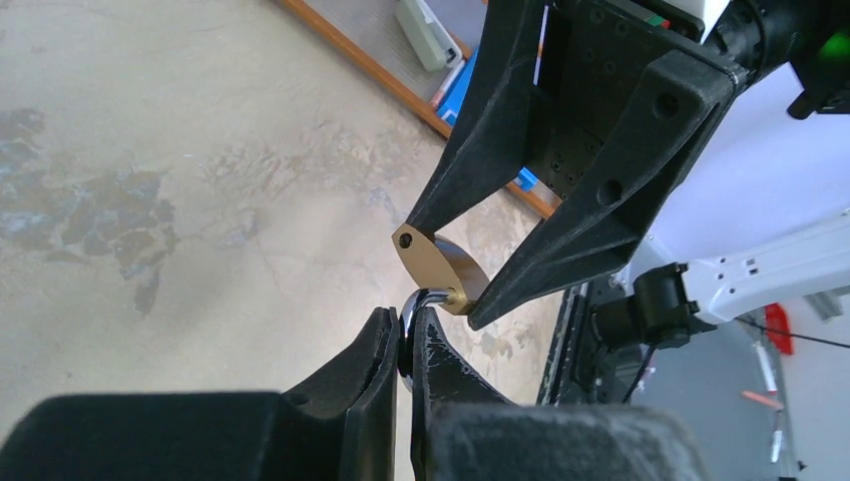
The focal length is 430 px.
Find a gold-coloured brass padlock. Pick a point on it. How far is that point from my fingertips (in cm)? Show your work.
Where the fingertips would meet: pixel (408, 317), depth ≈ 14.8 cm
Gold-coloured brass padlock: pixel (441, 266), depth ≈ 18.4 cm
Forward = object depth - fingertip depth = 18.4 - 14.8 = 3.6 cm
Right of the fingertips ≈ 1.2 cm
Down from the fingertips ≈ -1.6 cm
Total distance = √(forward² + right² + down²) = √(3.6² + 1.2² + (-1.6)²) = 4.1 cm
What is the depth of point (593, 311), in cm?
58.7
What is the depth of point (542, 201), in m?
0.610
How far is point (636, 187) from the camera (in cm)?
14.3
